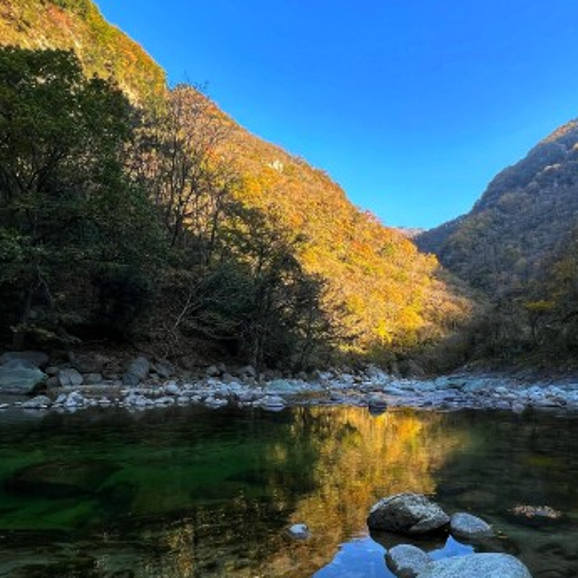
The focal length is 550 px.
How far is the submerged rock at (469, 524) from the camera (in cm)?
497.7
